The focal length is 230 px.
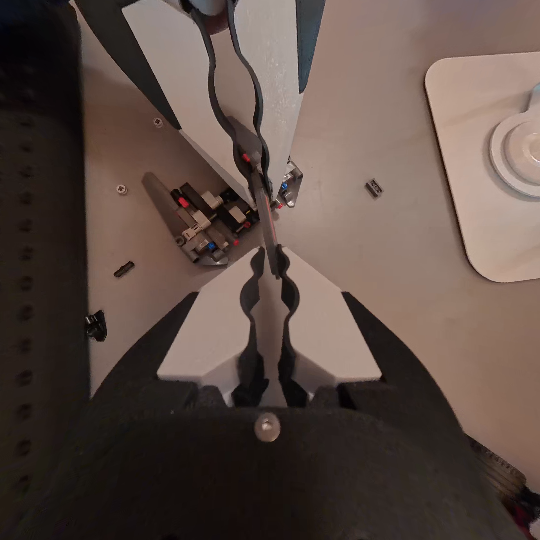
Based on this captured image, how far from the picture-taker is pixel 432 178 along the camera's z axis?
213mm

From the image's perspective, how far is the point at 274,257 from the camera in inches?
5.85

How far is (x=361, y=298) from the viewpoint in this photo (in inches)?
7.65

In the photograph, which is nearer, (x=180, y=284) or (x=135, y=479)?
(x=135, y=479)

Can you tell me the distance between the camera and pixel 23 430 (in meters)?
0.15

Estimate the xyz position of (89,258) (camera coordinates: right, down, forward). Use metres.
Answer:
(-0.151, -0.009, 0.189)

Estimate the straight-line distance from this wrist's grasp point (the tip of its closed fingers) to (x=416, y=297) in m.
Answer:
0.14

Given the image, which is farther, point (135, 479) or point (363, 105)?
point (363, 105)

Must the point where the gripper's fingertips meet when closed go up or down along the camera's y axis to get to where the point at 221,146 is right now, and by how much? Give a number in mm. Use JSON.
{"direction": "up", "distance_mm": 51}

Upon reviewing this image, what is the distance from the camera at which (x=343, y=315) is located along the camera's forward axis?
0.08 m

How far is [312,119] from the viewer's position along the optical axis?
21.6cm

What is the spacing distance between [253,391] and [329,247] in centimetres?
13.5

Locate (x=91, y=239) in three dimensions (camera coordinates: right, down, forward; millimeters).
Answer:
(-150, -25, 191)

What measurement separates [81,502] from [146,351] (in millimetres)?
34

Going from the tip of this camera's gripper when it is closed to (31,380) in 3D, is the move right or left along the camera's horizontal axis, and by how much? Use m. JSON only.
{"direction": "left", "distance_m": 0.163}

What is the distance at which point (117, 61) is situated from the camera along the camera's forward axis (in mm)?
92

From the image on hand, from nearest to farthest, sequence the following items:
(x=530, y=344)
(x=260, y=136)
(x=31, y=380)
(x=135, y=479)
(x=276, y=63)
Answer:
1. (x=135, y=479)
2. (x=276, y=63)
3. (x=260, y=136)
4. (x=31, y=380)
5. (x=530, y=344)

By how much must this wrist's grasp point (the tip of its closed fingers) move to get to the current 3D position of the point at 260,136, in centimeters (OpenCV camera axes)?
(-0.6, -5.6, -3.2)

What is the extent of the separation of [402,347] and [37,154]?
0.27 metres

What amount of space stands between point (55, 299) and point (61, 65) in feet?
0.66

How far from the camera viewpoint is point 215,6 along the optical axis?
0.336 ft

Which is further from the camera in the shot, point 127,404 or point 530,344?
point 530,344

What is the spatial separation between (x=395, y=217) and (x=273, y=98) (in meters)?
0.15

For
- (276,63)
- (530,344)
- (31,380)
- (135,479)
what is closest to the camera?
(135,479)

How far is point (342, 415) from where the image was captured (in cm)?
5.1

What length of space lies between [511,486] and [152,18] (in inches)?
11.78

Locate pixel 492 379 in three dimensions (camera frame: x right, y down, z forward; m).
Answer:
(0.186, 0.092, 0.189)
